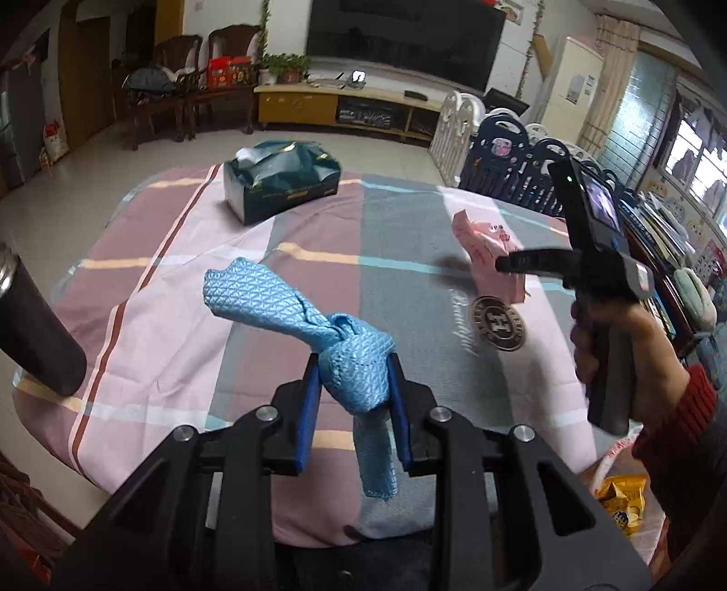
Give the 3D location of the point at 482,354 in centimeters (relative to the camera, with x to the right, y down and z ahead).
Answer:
(13.8, 6.5, 26.6)

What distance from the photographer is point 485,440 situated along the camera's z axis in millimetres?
67

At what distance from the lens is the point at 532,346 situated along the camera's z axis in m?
0.280

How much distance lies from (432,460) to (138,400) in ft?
0.756

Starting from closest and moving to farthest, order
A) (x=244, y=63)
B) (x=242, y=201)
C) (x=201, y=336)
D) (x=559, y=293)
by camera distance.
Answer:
(x=201, y=336) → (x=242, y=201) → (x=559, y=293) → (x=244, y=63)

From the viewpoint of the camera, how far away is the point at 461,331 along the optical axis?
0.283 metres

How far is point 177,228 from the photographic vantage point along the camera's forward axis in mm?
332

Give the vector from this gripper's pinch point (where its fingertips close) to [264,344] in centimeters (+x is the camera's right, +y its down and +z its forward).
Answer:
(-7.9, 1.3, 11.2)

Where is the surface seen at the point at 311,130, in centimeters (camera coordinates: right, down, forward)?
(-32.6, -133.1, 200.8)

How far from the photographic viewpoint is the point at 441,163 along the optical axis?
1.745 meters

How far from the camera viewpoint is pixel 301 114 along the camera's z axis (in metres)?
1.822

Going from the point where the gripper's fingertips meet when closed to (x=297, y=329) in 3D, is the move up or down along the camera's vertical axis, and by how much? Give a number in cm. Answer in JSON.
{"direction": "up", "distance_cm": 1.9}

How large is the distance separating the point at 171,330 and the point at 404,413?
0.246 meters

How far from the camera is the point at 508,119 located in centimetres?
111.7

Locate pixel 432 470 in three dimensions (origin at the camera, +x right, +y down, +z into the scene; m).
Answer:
(0.023, 0.050, 0.065)

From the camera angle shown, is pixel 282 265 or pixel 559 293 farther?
pixel 559 293

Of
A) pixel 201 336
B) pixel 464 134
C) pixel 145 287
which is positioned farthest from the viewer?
pixel 464 134

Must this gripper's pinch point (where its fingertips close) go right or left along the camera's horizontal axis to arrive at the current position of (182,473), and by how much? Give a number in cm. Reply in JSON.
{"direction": "left", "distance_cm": 4.2}

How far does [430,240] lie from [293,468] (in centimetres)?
36.4

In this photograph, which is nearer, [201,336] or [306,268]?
[201,336]

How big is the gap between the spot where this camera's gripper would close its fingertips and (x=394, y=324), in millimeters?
154

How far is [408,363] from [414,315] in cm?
5.8

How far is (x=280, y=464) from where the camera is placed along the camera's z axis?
0.062 m

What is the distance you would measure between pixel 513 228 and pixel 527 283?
0.511 feet

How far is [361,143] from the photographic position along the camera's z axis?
191.7 centimetres

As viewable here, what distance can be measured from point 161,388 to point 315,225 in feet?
0.881

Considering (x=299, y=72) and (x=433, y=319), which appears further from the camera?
(x=299, y=72)
